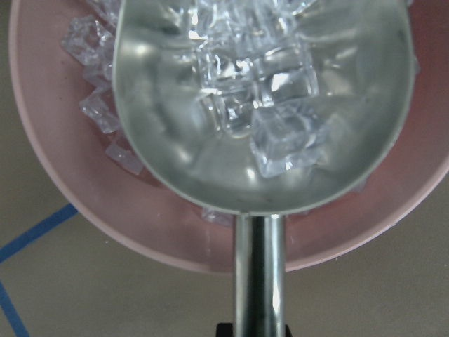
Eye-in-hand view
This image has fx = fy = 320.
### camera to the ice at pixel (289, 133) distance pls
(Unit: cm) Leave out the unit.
10.7

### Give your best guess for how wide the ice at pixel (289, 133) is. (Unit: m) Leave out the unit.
0.026

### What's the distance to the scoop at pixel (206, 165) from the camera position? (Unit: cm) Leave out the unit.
11.0

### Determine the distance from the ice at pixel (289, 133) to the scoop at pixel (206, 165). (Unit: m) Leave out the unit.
0.030

